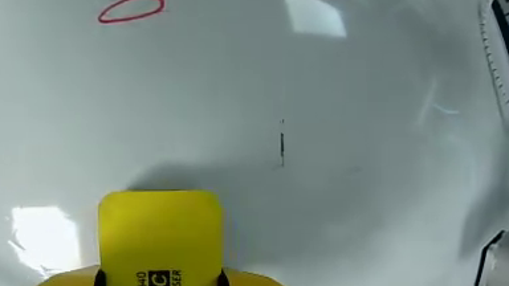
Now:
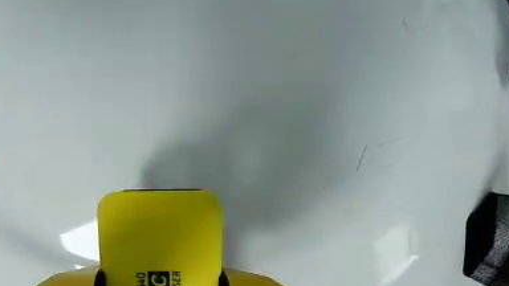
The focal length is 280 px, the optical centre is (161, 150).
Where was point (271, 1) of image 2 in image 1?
[51, 84]
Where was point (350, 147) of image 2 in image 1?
hidden
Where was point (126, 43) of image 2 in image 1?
out of view
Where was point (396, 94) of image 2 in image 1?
hidden
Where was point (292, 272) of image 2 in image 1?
out of view
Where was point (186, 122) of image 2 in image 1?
out of view
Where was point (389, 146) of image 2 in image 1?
out of view
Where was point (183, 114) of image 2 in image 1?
out of view
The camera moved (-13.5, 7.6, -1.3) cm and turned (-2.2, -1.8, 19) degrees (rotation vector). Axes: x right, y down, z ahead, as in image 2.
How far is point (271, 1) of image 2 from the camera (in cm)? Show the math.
Same point in image 1: (51, 84)
Lens distortion: too large to triangulate
Estimated depth ≈ 15.3 cm
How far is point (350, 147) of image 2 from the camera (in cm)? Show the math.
Same point in image 1: hidden, so can't triangulate
Estimated depth ≈ 14.9 cm
